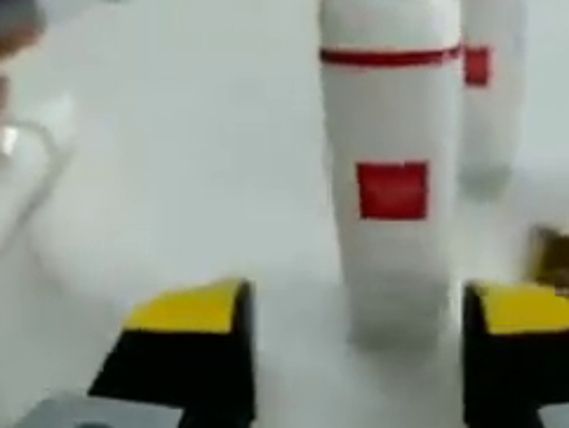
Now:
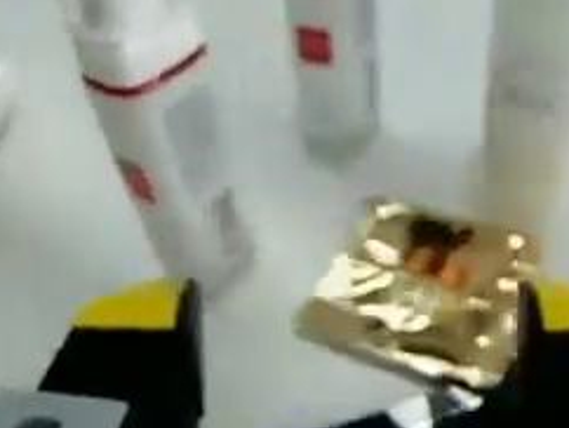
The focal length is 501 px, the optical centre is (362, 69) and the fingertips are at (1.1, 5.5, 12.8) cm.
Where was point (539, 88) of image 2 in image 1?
out of view
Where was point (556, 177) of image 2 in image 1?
out of view
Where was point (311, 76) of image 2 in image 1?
[473, 99]
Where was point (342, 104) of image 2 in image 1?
[497, 130]
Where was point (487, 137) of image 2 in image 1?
out of view
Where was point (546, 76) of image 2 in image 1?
out of view
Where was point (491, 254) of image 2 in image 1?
out of view
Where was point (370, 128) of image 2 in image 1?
[511, 158]
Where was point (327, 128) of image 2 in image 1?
[477, 156]
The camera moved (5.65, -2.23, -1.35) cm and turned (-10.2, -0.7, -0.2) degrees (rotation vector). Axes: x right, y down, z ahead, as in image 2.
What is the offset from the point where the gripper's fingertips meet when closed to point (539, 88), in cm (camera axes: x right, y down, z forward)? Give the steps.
Match in image 1: out of view, so can't triangulate
Depth by eye ≈ 13.9 cm
Right of the camera ≈ 5.1 cm
Down from the camera ≈ 0.5 cm
From the fingertips = (right, down, depth) − fingertips = (5.1, 0.5, 13.9) − (1.1, 5.5, 12.8) = (4.0, -5.0, 1.1) cm
If I closed now, would that point be between the fingertips? no
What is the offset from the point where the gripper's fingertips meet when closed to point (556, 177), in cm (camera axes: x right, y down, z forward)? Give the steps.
Match in image 1: out of view, so can't triangulate
Depth by eye ≈ 15.3 cm
Right of the camera ≈ 6.3 cm
Down from the camera ≈ 3.5 cm
From the fingertips = (right, down, depth) − fingertips = (6.3, 3.5, 15.3) − (1.1, 5.5, 12.8) = (5.2, -2.0, 2.5) cm
If I closed now, would that point be between the fingertips? no
